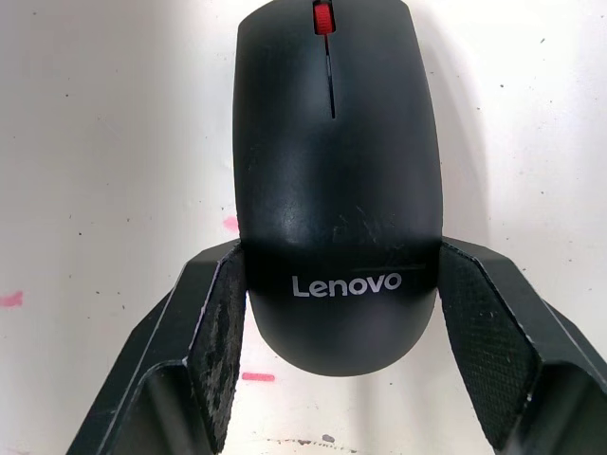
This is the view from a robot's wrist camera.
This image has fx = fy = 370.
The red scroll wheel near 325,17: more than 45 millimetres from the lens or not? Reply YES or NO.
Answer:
YES
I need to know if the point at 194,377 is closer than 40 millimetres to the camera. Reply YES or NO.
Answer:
NO
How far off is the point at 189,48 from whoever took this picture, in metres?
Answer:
0.130 metres, roughly.
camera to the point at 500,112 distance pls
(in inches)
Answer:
I'd say 4.7 inches.
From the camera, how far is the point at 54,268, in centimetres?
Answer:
13.1 centimetres, roughly.
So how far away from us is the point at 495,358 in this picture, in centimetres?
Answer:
Estimated at 6.5 centimetres.
